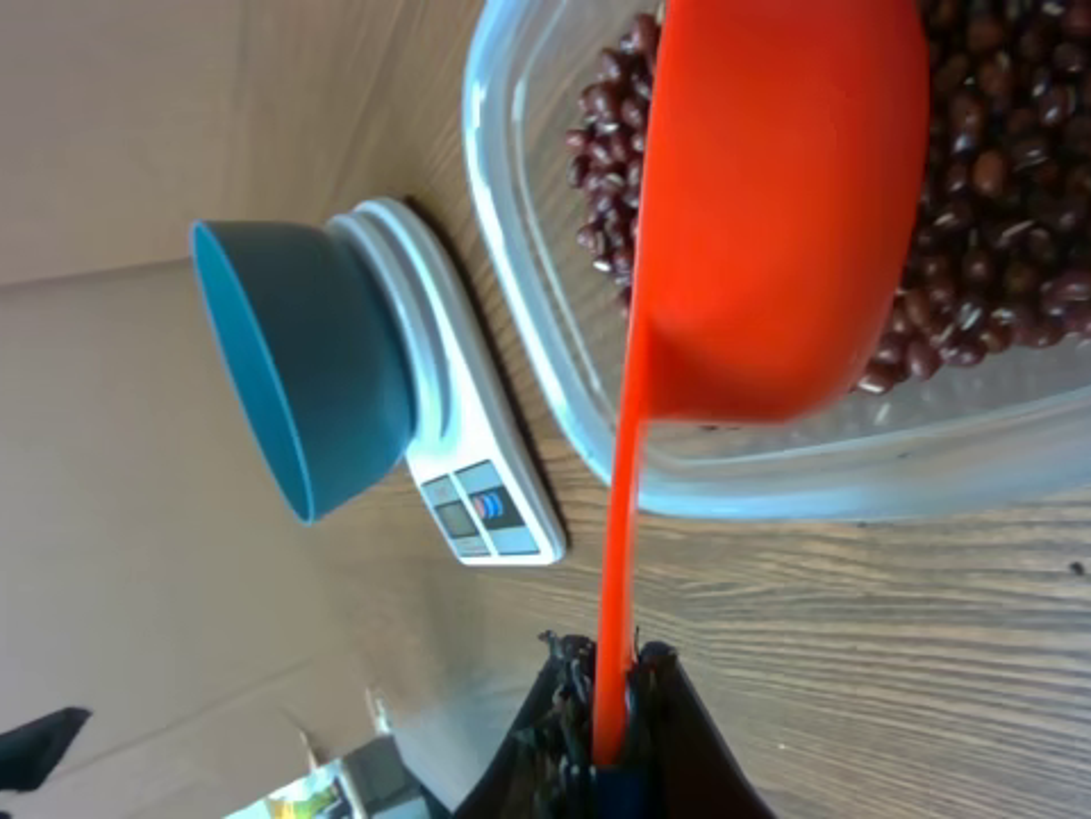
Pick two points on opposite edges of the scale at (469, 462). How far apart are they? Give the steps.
Actual size ≈ 21.1 cm
Edges: (367, 204), (511, 565)
Apparent size = √((511 − 367)² + (565 − 204)²) = 389 px
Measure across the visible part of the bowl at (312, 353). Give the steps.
Actual size ≈ 13.6 cm
Edges: (259, 224), (368, 485)
Apparent size = √((368 − 259)² + (485 − 224)²) = 283 px
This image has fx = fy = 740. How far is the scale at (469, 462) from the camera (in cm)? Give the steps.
Distance from the camera = focal length × actual size ÷ apparent size = 740 × 21.1 ÷ 389 = 40.1 cm
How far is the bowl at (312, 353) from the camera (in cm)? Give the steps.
Distance from the camera = focal length × actual size ÷ apparent size = 740 × 13.6 ÷ 283 = 35.6 cm
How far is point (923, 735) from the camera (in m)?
0.22
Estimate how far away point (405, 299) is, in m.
0.36
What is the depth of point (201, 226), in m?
0.35
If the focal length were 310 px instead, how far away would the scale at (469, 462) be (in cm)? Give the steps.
Distance from the camera = focal length × actual size ÷ apparent size = 310 × 21.1 ÷ 389 = 16.8 cm
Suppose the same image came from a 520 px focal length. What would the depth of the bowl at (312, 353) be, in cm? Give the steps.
Distance from the camera = focal length × actual size ÷ apparent size = 520 × 13.6 ÷ 283 = 25.0 cm
